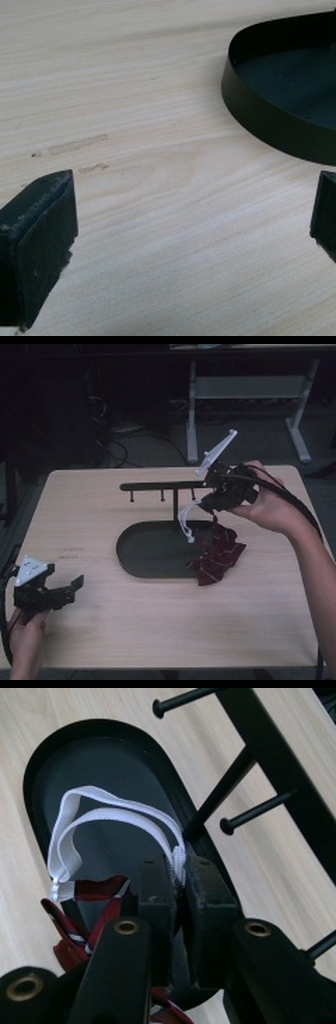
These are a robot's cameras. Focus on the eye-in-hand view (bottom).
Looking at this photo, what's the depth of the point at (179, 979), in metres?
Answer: 0.291
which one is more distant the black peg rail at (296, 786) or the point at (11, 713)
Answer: point at (11, 713)
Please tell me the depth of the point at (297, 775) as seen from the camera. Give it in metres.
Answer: 0.146
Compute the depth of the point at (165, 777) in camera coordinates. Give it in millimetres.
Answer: 339
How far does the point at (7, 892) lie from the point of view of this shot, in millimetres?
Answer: 283
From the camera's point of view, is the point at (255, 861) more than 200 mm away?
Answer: yes
